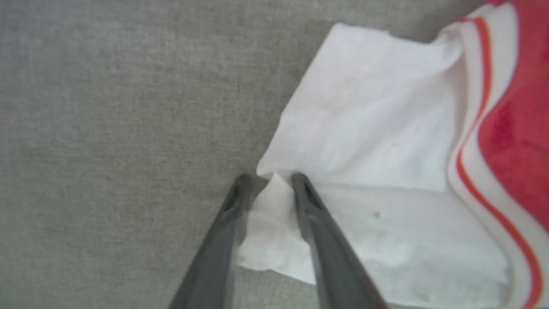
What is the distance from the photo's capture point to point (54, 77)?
81 mm

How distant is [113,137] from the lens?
91mm

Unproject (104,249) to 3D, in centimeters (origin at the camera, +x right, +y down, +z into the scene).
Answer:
(-8.5, 5.1, 10.2)

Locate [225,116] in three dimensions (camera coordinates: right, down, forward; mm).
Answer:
(-21, -14, 91)

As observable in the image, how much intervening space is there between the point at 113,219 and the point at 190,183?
0.143 ft

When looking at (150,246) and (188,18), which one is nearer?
(188,18)

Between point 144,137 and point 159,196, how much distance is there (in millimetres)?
28

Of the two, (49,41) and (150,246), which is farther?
(150,246)

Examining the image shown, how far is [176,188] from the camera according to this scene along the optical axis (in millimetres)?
96

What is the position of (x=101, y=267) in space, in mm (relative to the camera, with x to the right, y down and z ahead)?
(-88, 61, 103)

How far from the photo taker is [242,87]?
0.09 meters

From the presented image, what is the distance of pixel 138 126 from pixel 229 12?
0.06 meters

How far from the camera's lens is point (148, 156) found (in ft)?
0.31

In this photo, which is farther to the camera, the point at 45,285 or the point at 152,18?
the point at 45,285

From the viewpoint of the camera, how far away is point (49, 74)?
0.08 metres

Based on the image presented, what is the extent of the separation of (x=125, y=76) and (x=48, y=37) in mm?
32

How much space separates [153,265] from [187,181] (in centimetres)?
4.9

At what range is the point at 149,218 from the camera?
3.89 inches

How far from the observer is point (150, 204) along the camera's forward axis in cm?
9.8

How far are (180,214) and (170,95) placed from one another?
54 mm

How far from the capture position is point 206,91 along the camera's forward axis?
3.51 inches
